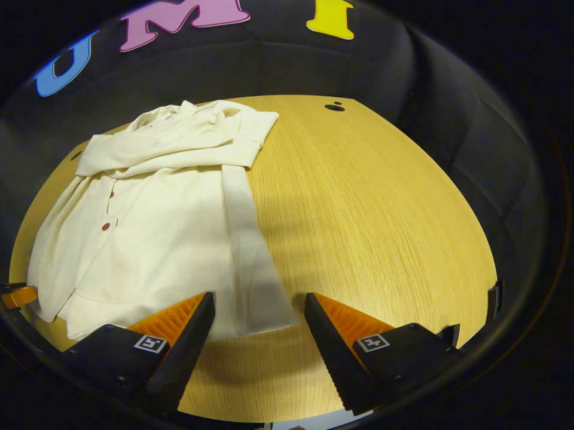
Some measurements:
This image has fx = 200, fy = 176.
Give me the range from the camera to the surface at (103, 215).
0.182 m

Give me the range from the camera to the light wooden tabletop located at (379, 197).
0.239 m

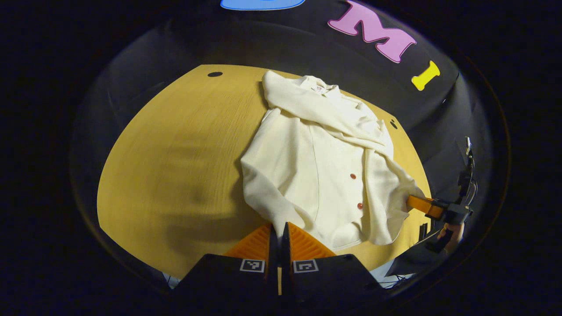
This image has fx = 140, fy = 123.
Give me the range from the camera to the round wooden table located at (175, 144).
0.199 m

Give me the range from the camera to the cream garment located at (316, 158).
0.238 m

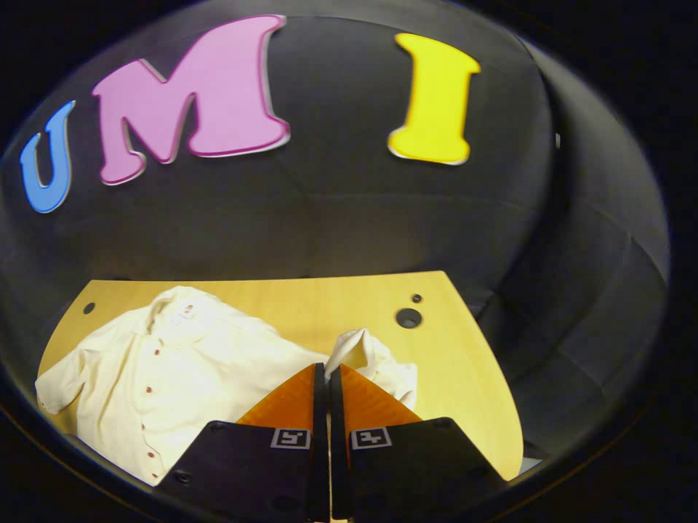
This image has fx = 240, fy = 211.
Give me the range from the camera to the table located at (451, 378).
0.320 m

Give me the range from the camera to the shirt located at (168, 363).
0.266 m

